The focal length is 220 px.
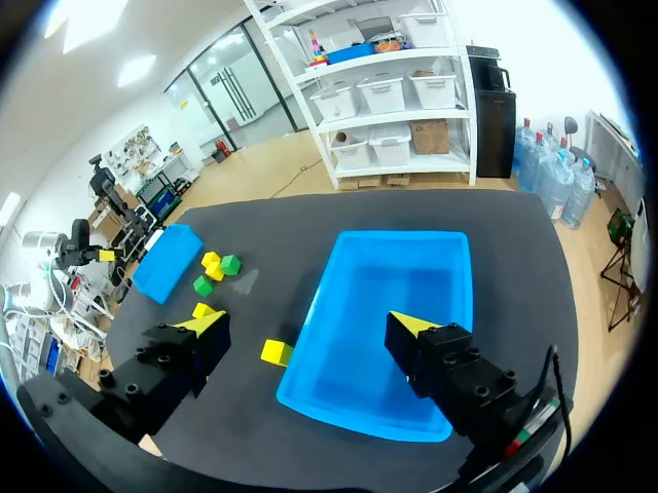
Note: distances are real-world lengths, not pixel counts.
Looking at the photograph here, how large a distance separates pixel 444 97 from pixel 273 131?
3132 millimetres

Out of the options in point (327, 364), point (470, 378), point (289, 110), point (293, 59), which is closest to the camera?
point (470, 378)

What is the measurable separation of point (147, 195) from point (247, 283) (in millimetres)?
4117

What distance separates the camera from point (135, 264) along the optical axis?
241.9 centimetres

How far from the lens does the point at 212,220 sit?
644 millimetres

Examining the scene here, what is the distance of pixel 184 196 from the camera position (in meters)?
3.44

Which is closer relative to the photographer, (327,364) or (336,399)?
(336,399)

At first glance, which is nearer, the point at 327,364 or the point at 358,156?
the point at 327,364

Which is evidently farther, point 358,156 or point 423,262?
point 358,156

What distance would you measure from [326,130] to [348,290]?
4.478ft

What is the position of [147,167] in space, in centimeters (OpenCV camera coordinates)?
(-321.9, -137.8, 308.3)

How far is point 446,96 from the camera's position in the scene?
89.0cm

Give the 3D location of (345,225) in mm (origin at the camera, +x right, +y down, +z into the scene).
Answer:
(57, -27, 407)

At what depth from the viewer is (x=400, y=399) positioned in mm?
179

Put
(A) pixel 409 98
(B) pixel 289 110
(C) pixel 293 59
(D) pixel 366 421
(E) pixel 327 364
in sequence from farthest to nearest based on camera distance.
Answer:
(B) pixel 289 110
(C) pixel 293 59
(A) pixel 409 98
(E) pixel 327 364
(D) pixel 366 421

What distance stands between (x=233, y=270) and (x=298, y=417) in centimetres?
30.4

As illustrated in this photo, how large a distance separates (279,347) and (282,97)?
11.609 feet

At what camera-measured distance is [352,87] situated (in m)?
1.18

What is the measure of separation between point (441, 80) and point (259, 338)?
56.04 inches

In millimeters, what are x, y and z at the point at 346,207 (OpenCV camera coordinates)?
(64, -65, 439)

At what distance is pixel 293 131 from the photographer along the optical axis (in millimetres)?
3342

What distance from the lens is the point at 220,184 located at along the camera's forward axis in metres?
2.96

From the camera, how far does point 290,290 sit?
1.165 ft
